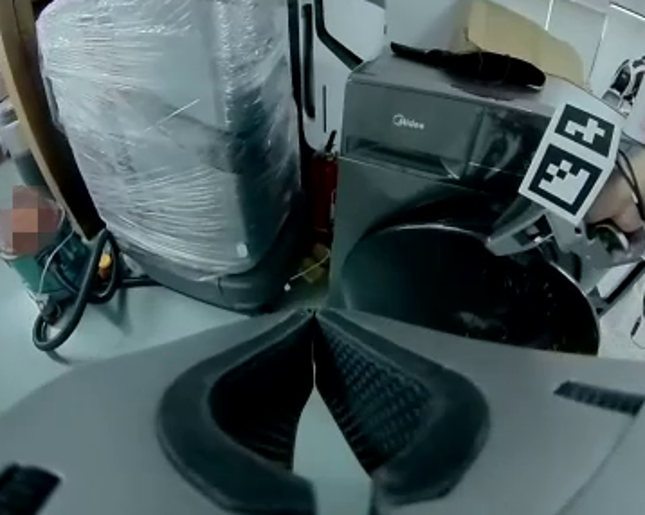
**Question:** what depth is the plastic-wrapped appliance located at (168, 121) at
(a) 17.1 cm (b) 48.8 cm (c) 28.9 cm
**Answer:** b

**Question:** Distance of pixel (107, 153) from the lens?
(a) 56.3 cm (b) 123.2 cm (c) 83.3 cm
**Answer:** a

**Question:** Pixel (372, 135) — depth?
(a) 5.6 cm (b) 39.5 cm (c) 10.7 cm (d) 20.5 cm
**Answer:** b

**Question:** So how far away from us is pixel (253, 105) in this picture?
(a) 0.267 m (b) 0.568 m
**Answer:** b

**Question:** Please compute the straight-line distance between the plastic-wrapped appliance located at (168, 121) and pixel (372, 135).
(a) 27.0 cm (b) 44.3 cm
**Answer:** b

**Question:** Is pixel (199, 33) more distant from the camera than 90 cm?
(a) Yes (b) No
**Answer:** b

